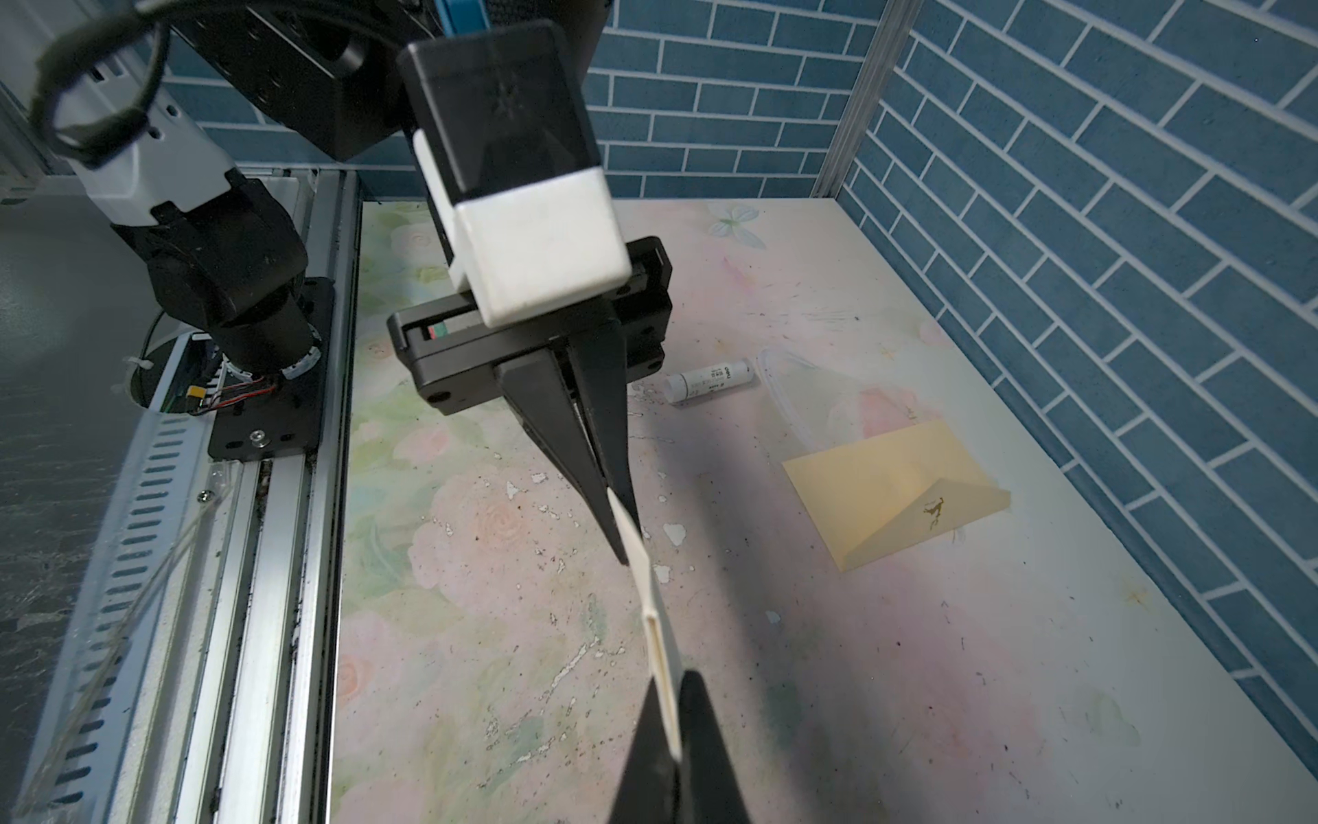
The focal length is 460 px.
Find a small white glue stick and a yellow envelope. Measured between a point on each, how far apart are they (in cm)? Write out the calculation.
Small white glue stick: pixel (721, 375), depth ≈ 48.3 cm
Yellow envelope: pixel (894, 487), depth ≈ 47.2 cm
Gap across the image ≈ 20.4 cm
Depth gap = 48.3 − 47.2 = 1.1 cm
Distance = √(gap across the image² + depth gap²) = √(20.4² + 1.1²) = 20.4 cm
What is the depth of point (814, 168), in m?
0.812
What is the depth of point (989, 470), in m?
0.510
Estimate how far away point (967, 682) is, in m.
0.375
